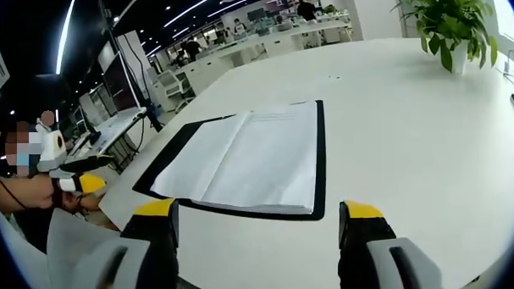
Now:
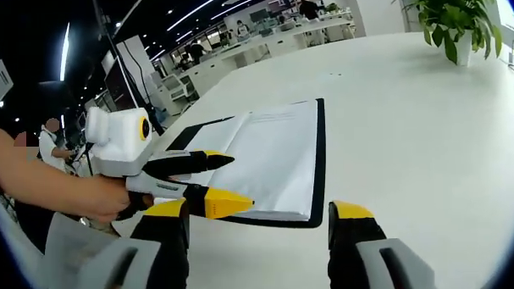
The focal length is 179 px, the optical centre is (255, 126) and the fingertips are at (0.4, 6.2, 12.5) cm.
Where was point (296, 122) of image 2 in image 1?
[298, 122]
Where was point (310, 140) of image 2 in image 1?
[311, 139]
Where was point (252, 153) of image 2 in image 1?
[255, 151]
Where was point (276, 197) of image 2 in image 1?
[281, 191]
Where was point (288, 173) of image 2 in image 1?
[292, 170]
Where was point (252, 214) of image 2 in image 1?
[258, 208]
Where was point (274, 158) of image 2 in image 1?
[277, 156]
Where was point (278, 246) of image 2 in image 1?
[283, 237]
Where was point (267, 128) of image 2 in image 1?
[269, 127]
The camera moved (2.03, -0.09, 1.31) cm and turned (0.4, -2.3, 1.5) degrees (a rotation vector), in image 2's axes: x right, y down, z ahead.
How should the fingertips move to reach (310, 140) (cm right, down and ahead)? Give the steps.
In image 1: (311, 139)
Lens distortion: small
With the camera's turn undone = (311, 139) rotated by (-0.4, 2.3, -1.5) degrees = (319, 139)
Parallax in x = 319 - 310 = 9 px, too small to triangulate
Depth ~ 30.1 cm
Right of the camera ~ 9.6 cm
Down from the camera ~ 2.4 cm
Offset = (right, down, depth) - fingertips = (9.6, 2.4, 30.1) - (0.4, 6.2, 12.5) = (9.2, -3.8, 17.6) cm
Between the fingers? no
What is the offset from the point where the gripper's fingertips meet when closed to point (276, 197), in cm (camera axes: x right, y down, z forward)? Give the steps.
In image 1: (281, 191)
Lens distortion: small
With the camera's turn undone = (281, 191) rotated by (-0.4, 2.3, -1.5) degrees = (290, 192)
Parallax in x = 290 - 276 = 14 px
Pixels from centre = 290 - 255 = 35 px
Depth = (focal length * move right - pixels from centre * move ahead) / parallax = (179 * 2.03 - 35 * 1.31) / 14 = (363.37 - 45.85) / 14 = 317.52 / 14 = 22.7 cm
Right of the camera ~ 2.9 cm
Down from the camera ~ 9.4 cm
Offset = (right, down, depth) - fingertips = (2.9, 9.4, 22.7) - (0.4, 6.2, 12.5) = (2.5, 3.2, 10.2) cm
Between the fingers? no
